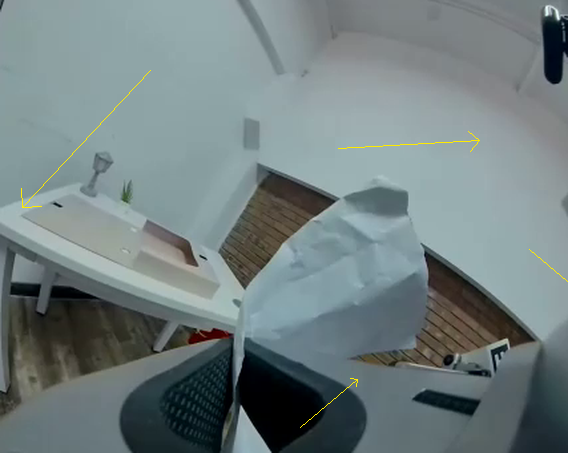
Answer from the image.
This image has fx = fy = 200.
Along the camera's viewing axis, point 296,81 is 1.44 metres out.
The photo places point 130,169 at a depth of 0.80 metres.
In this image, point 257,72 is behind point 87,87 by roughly 0.73 metres.
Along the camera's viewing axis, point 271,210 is 1.47 metres out.
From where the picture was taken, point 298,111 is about 1.43 metres away.
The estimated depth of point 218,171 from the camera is 1.33 metres.
